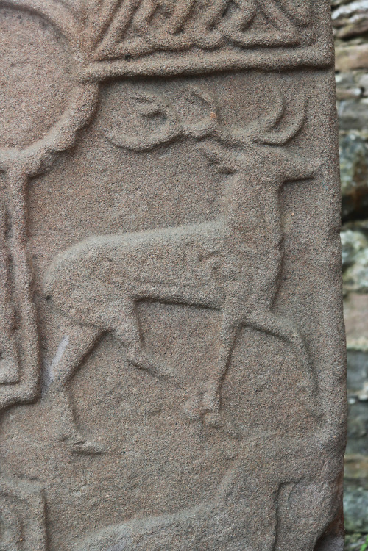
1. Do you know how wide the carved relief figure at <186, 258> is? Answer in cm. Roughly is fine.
The span of the carved relief figure at <186, 258> from edge to edge is 27 centimetres.
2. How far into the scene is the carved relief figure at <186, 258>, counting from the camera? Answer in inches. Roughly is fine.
From the viewpoint of this photo, the carved relief figure at <186, 258> is 30 inches away.
